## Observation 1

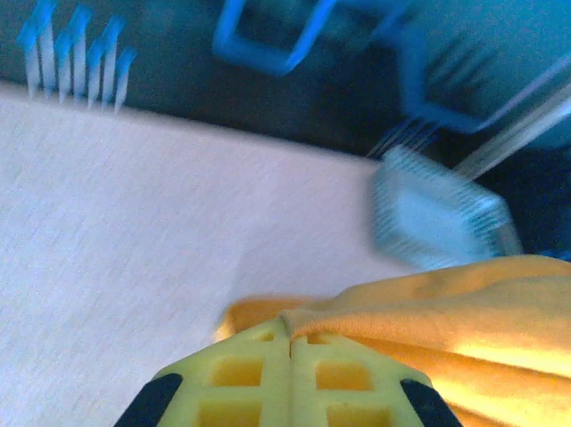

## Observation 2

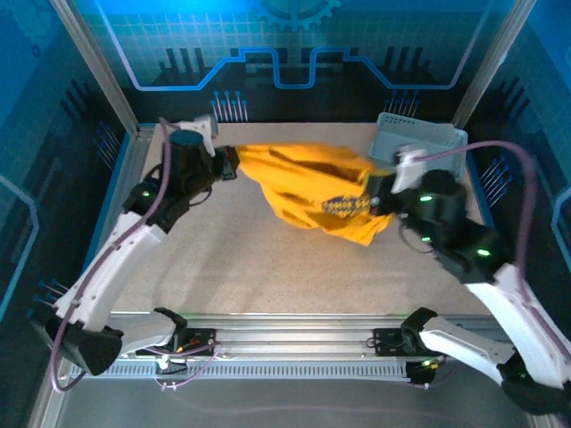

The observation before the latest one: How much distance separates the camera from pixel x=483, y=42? About 22.1 inches.
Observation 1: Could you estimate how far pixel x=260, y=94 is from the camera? About 22.5 inches.
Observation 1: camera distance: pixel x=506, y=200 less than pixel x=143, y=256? No.
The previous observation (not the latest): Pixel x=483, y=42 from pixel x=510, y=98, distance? About 7.3 inches.
